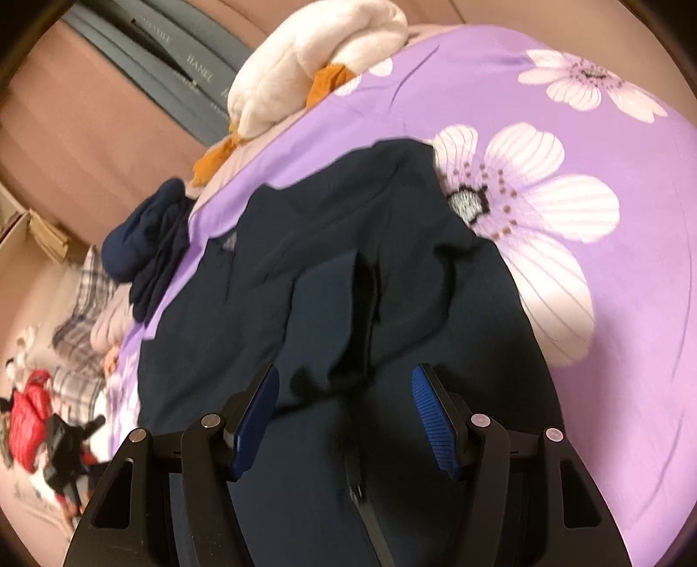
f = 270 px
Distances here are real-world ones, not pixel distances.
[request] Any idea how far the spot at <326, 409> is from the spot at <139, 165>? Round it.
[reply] 142 centimeters
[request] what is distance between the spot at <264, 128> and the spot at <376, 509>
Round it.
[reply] 67 centimeters
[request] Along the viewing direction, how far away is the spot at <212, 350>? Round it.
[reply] 22 centimeters
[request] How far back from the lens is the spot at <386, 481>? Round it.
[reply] 11 centimeters
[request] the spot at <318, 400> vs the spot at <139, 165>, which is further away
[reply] The spot at <139, 165>
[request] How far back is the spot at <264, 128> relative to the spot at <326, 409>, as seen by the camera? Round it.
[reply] 36 centimeters
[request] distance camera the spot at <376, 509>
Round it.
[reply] 10 centimeters
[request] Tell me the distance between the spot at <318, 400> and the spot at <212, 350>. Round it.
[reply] 13 centimeters
